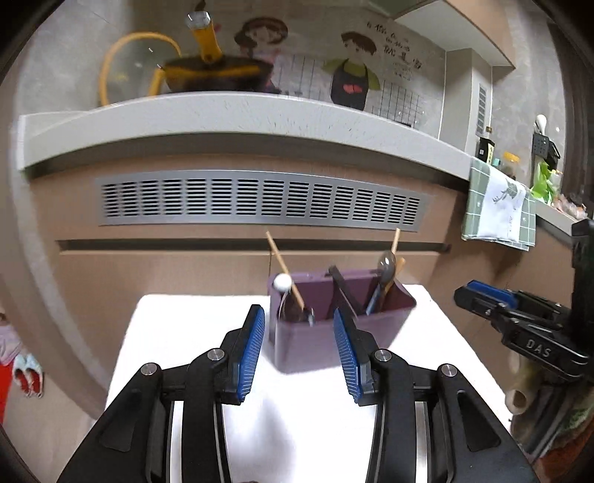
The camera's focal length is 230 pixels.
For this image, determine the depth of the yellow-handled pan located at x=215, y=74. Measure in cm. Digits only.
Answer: 36.9
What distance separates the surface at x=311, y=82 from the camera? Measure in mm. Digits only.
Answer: 707
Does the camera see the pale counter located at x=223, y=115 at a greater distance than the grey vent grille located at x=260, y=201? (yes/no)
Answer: no
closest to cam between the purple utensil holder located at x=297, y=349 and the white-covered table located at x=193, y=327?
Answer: purple utensil holder
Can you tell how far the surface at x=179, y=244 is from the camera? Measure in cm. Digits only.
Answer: 33.7
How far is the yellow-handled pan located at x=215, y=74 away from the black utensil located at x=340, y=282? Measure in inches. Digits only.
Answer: 19.6
